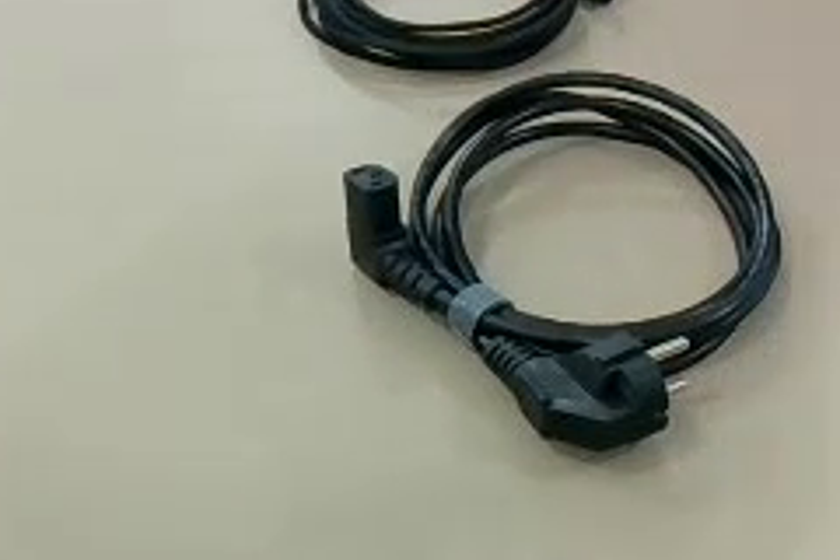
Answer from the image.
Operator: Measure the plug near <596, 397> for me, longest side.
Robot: approx. 49mm
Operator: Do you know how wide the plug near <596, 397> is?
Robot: approx. 33mm
